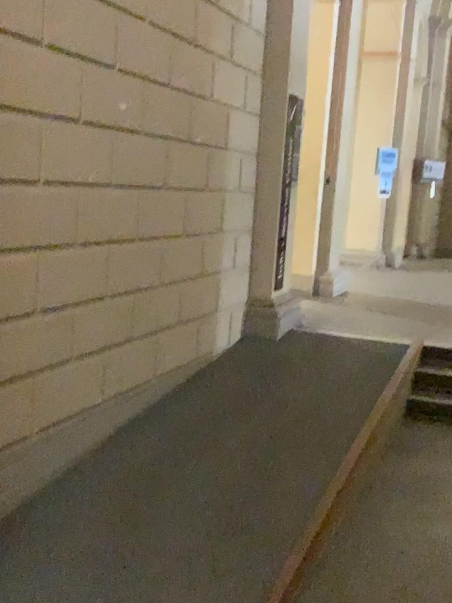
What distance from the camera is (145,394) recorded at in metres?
4.88

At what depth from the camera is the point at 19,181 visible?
3.42 m

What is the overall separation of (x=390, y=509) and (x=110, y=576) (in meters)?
1.56

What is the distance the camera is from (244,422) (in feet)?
15.3

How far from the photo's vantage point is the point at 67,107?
370 centimetres

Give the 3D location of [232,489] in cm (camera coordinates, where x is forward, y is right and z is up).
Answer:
(386, 3, -87)

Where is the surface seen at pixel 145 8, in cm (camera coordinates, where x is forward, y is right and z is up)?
(438, -42, 152)

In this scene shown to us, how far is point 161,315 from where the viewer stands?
4.98 metres

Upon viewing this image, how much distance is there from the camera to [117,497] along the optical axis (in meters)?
3.73

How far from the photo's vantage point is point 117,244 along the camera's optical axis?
4331 millimetres

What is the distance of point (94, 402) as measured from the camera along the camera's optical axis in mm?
4268

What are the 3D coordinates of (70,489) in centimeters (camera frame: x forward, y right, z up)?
(378, -70, -85)

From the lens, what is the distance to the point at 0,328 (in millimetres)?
3388
